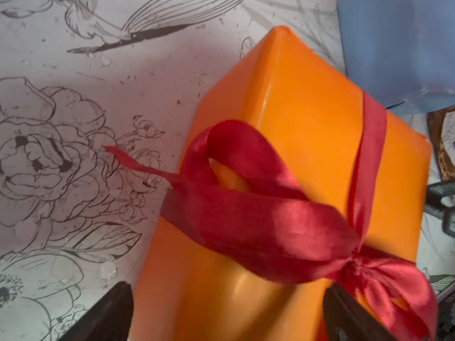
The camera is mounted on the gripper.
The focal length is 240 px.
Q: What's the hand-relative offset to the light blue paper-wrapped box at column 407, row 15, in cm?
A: right 17, up 11 and forward 20
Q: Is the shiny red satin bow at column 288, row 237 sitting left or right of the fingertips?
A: right
